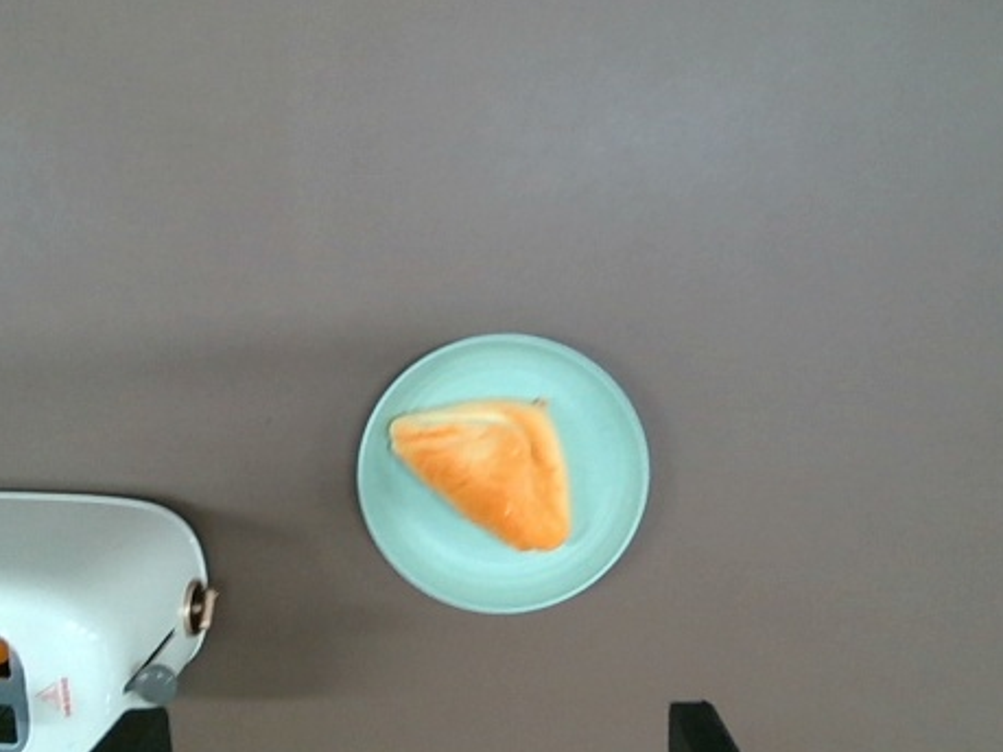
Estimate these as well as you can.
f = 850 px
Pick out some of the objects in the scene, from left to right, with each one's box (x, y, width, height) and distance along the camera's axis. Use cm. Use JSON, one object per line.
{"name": "light green plate", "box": [358, 334, 291, 280], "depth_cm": 61.1}
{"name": "bread slice", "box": [389, 400, 181, 151], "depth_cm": 56.1}

